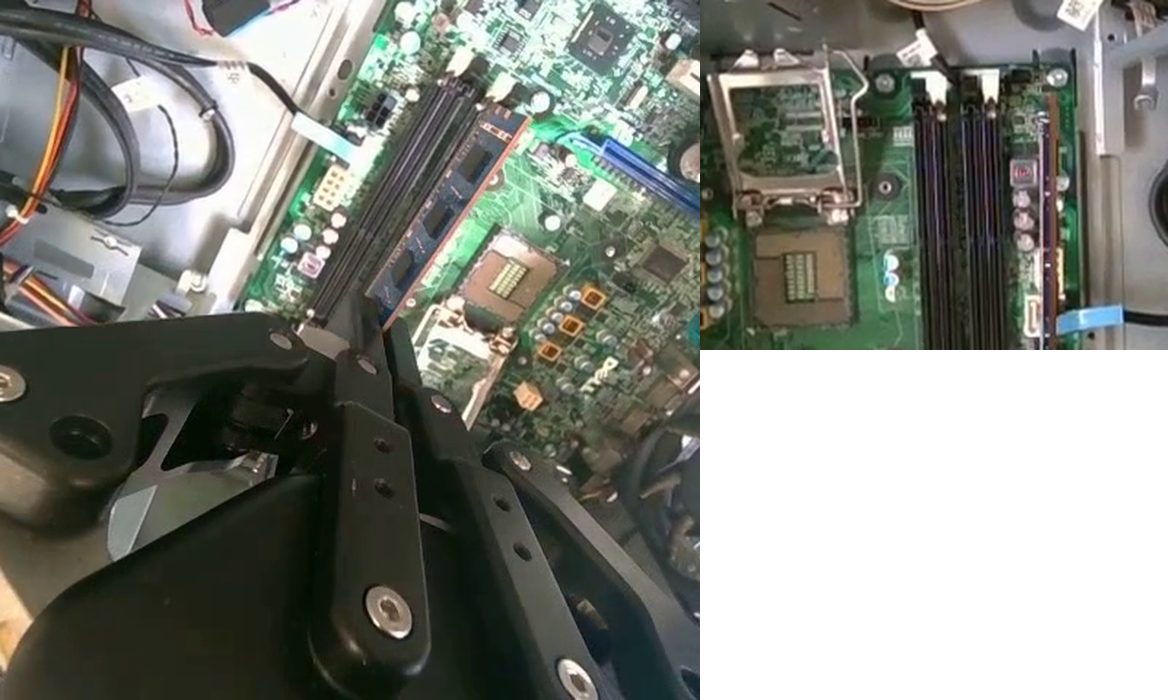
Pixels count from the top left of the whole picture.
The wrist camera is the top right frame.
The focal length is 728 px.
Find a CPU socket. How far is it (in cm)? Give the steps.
Pixel: (798, 257)
Endpoints: (754, 279), (850, 275)
Apparent span = √((850 − 754)² + (279 − 275)²) = 96 px
True span ≈ 4.0 cm
Depth = focal length × true span / apparent span = 728 × 4.0 / 96 = 30.3 cm
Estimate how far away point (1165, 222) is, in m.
0.314
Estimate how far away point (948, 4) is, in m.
0.300
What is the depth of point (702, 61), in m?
0.305
